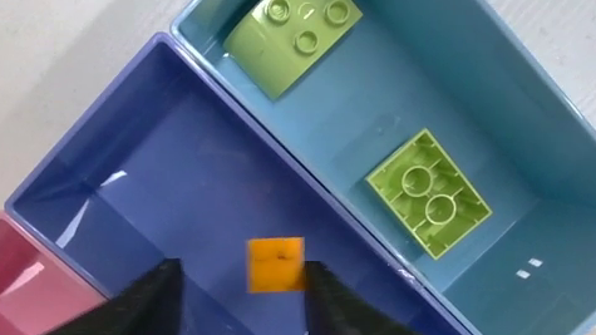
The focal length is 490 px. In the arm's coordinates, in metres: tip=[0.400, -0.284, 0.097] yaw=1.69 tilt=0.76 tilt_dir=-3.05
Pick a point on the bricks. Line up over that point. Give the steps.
Bricks: pixel (295, 23)
Where the gripper would land: (241, 231)
Offset right in the picture ≈ 0.022 m
Offset up in the picture ≈ 0.086 m
Picture right, in the arm's axes = (cos(yaw), sin(yaw)) = (cos(1.69), sin(1.69)) = (-0.119, 0.993)
Picture up, in the arm's axes = (-sin(yaw), cos(yaw)) = (-0.993, -0.119)
Move = offset right × picture right + offset up × picture up = 0.022 × (-0.119, 0.993) + 0.086 × (-0.993, -0.119) = (-0.088, 0.012) m
New position = tip + move = (0.400, -0.284) + (-0.088, 0.012) = (0.312, -0.272) m
Distance to move = √((-0.088)² + 0.012²) = 0.089 m
Lined up before moving (within 0.02 m)? 0.089 ≥ 0.02, so no
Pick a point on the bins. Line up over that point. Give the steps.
Bins: pixel (123, 149)
Where the gripper would land: (241, 231)
Offset right in the picture ≈ -0.050 m
Offset up in the picture ≈ 0.038 m
Picture right, in the arm's axes = (cos(yaw), sin(yaw)) = (cos(1.69), sin(1.69)) = (-0.119, 0.993)
Picture up, in the arm's axes = (-sin(yaw), cos(yaw)) = (-0.993, -0.119)
Move = offset right × picture right + offset up × picture up = -0.050 × (-0.119, 0.993) + 0.038 × (-0.993, -0.119) = (-0.032, -0.054) m
New position = tip + move = (0.400, -0.284) + (-0.032, -0.054) = (0.368, -0.338) m
Distance to move = √((-0.032)² + (-0.054)²) = 0.063 m
Lined up before moving (within 0.02 m)? 0.063 ≥ 0.02, so no
